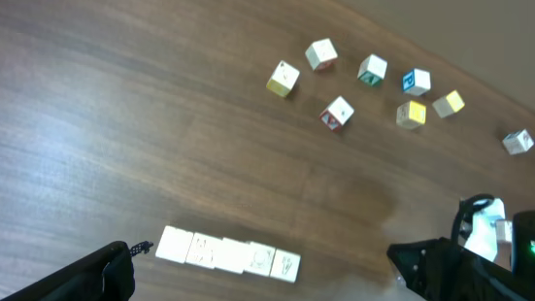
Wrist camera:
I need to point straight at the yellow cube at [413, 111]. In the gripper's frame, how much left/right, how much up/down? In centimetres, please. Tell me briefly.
You'd move 18.7 centimeters to the right and 8.7 centimeters down.
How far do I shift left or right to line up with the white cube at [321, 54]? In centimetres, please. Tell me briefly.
Maybe 4.7 centimeters to the right.
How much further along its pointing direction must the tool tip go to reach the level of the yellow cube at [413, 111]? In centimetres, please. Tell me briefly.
Around 37.4 centimeters to go.
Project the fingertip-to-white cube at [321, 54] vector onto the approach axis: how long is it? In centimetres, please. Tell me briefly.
37.9 centimeters from the fingertips.
